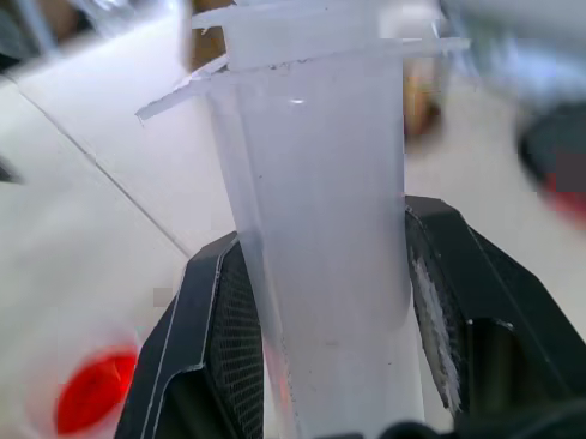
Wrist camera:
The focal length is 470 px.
Question: Could you figure out which of point (150, 224) and point (297, 199) is farther away? Format: JSON
Answer: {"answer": "point (150, 224)"}

Question: Is point (387, 372) nearer to the point the photo was taken from than point (455, 268)? Format: JSON
Answer: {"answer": false}

Question: Please identify which of point (289, 11) and point (394, 325) is nearest the camera. Format: JSON
Answer: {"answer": "point (289, 11)"}

Question: How much distance separates the camera from point (348, 68)? I need it in mm. A rough figure will do. Format: JSON
Answer: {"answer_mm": 76}

Question: For the log: distance between point (387, 372) and point (150, 224)? I need it in mm. A rough figure will do. Format: JSON
Answer: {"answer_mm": 374}

